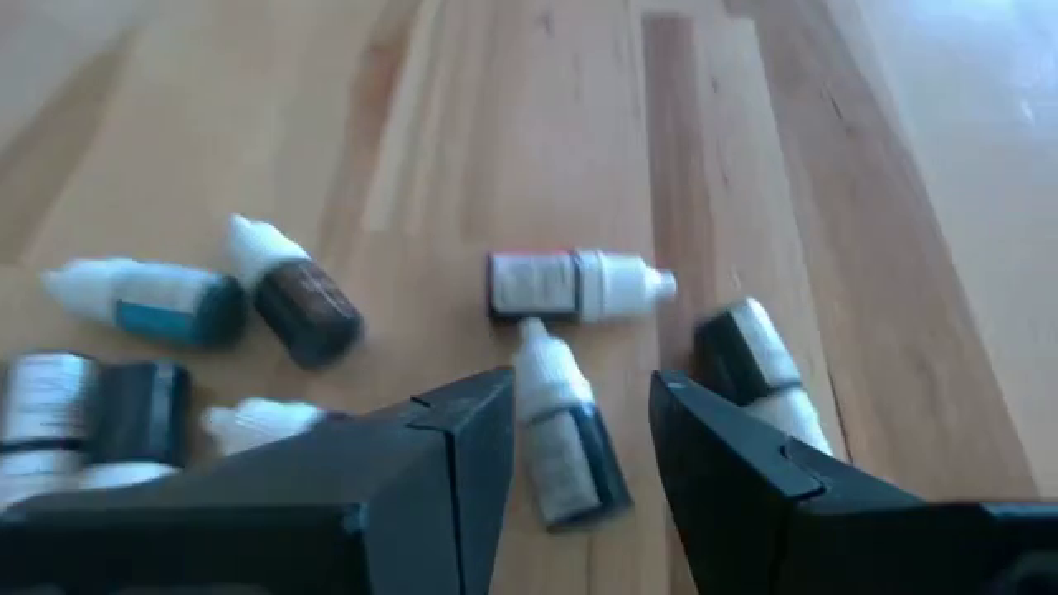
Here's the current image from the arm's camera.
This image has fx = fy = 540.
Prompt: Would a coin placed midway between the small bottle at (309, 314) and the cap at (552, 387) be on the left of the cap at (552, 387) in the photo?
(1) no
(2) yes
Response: 2

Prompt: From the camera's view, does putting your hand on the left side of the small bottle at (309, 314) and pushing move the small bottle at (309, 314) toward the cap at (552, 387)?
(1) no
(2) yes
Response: 2

